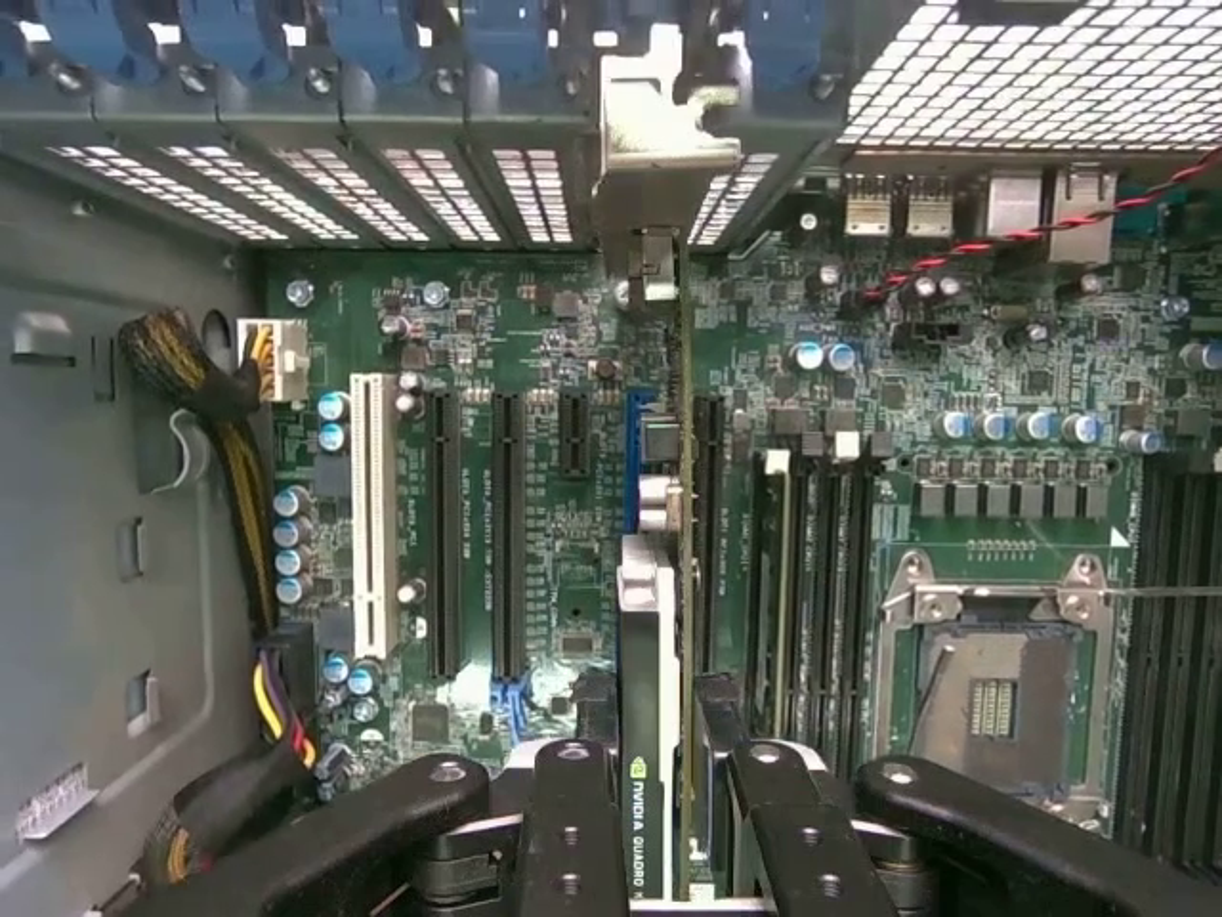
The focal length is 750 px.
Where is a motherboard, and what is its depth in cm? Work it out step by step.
Location: (923, 457)
Edge pixels: (281, 549), (1138, 527)
Size in the image = sqrt((1138 - 281)^2 + (549 - 527)^2) = 857 px
Physical size ≈ 27.3 cm
Distance from the camera = focal length * physical size / size in the image = 750 * 27.3 / 857 = 23.9 cm
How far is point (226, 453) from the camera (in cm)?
21.5
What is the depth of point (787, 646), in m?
0.236
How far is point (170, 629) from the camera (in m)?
0.196
